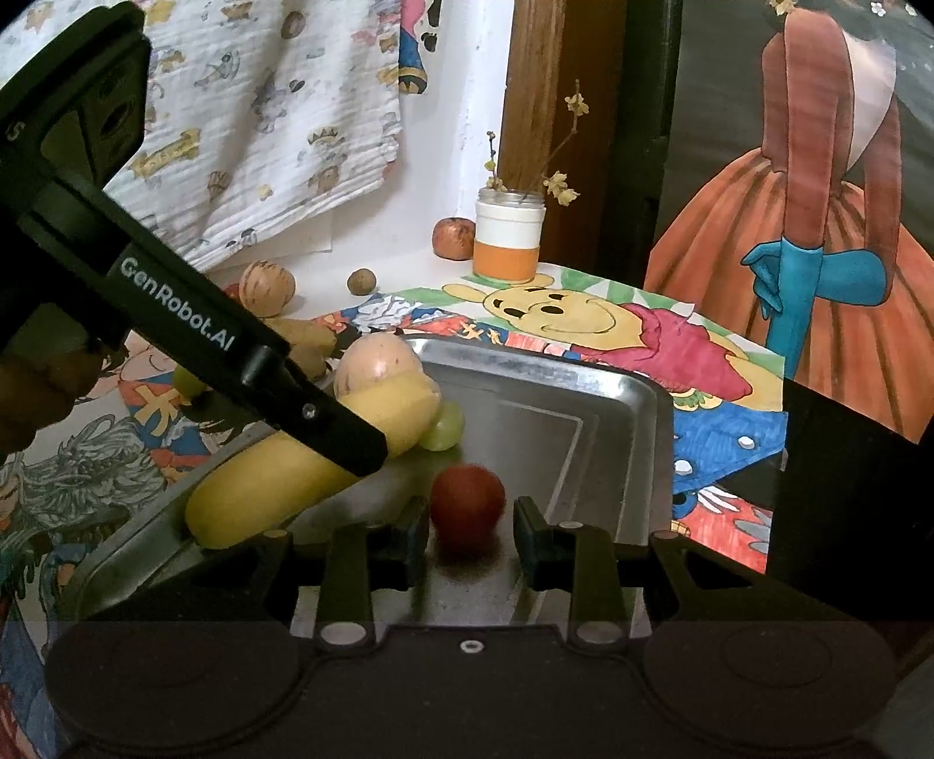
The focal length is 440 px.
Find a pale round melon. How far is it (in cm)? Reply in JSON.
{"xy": [380, 362], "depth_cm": 22.5}
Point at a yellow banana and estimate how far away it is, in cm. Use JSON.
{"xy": [280, 473], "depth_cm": 15.0}
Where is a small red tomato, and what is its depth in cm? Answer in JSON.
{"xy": [467, 505], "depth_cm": 14.6}
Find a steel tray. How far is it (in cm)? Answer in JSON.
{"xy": [635, 402], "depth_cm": 26.5}
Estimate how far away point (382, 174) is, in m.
0.47
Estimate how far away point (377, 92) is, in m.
0.40
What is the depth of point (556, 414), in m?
0.26
